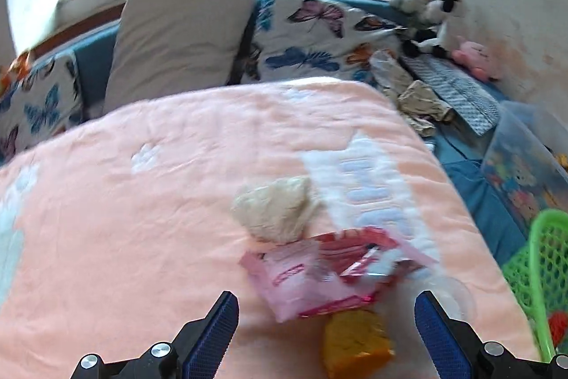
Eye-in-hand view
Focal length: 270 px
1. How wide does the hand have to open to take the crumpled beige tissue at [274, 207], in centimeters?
From the image, the width of the crumpled beige tissue at [274, 207] is estimated at 4.3 cm.
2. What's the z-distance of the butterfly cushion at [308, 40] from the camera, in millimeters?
The camera is separated from the butterfly cushion at [308, 40] by 816 mm.
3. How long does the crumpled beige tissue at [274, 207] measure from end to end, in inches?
The overall length of the crumpled beige tissue at [274, 207] works out to 2.4 in.
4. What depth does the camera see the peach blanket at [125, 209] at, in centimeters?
The range from the camera to the peach blanket at [125, 209] is 21.5 cm.
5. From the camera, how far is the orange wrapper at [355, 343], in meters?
The z-distance from the camera to the orange wrapper at [355, 343] is 0.154 m.
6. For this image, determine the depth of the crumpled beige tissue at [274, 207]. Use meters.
Along the camera's viewing axis, the crumpled beige tissue at [274, 207] is 0.182 m out.
